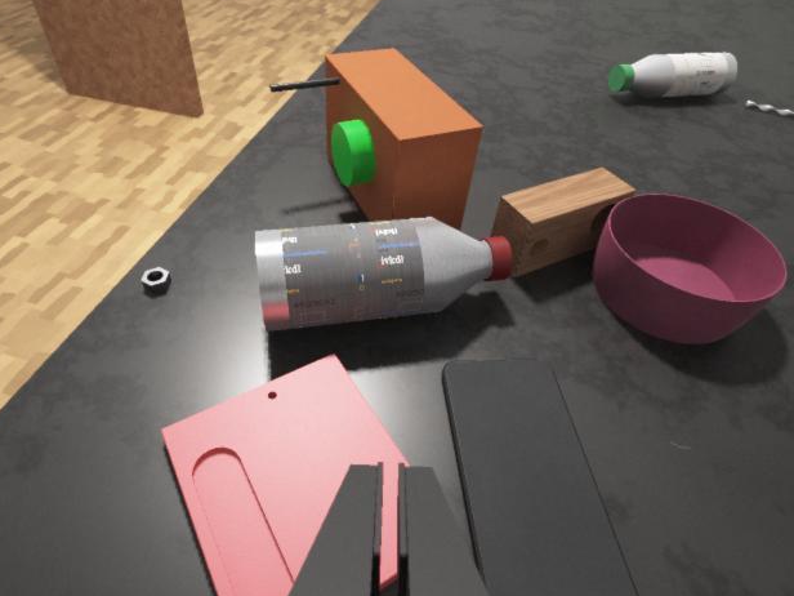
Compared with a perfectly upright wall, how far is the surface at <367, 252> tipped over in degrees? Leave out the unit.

65

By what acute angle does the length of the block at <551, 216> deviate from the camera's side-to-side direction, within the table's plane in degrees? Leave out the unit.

29

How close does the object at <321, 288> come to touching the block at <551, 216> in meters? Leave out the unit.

0.019

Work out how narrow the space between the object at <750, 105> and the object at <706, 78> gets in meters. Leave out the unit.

0.027

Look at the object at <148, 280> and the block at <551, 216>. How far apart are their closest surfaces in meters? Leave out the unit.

0.238

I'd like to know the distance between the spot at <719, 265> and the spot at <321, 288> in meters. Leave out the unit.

0.312

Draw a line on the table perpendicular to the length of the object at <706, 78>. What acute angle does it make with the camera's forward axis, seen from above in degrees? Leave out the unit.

15

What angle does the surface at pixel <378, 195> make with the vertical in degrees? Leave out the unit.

0

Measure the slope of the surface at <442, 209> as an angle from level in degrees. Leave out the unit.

90

